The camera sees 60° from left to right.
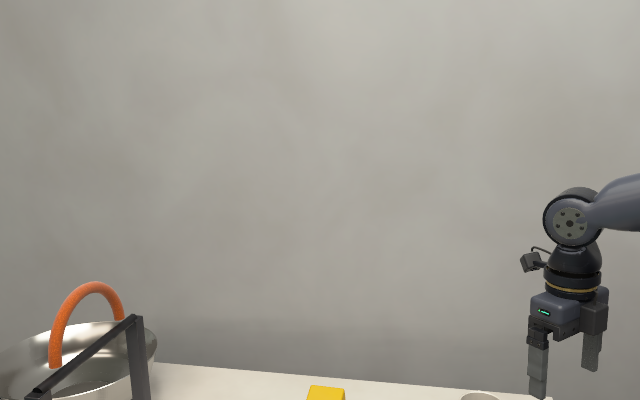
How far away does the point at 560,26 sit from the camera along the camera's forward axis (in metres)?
1.174

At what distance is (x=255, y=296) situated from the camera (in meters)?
1.461

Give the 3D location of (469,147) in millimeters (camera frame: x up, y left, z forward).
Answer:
(121, -344, 1266)

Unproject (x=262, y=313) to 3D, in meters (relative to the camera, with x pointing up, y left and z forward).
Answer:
(-0.303, 0.153, 1.467)

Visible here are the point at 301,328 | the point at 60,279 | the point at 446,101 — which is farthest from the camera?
the point at 60,279

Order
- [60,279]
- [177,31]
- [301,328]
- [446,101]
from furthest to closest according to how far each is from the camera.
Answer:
[60,279] > [301,328] > [177,31] > [446,101]

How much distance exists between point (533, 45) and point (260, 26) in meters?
0.619

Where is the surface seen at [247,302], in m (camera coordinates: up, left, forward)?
(-0.274, 0.194, 1.470)

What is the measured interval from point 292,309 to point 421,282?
345 millimetres

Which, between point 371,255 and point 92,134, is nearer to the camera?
point 371,255

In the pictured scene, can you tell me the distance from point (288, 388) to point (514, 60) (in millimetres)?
878

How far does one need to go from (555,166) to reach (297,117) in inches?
23.80

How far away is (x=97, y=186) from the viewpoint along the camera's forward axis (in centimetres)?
149.0

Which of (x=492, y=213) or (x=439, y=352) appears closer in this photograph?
(x=492, y=213)

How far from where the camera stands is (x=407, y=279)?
4.474ft

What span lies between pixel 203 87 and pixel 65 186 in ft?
1.628

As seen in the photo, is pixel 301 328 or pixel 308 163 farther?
pixel 301 328

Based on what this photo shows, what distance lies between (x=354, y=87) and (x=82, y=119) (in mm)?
730

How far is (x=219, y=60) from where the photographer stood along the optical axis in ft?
4.413

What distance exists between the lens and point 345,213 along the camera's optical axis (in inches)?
53.58

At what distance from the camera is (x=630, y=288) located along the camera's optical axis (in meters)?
1.258

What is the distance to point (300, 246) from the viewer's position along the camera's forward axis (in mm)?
1404

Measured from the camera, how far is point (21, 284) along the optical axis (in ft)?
5.287
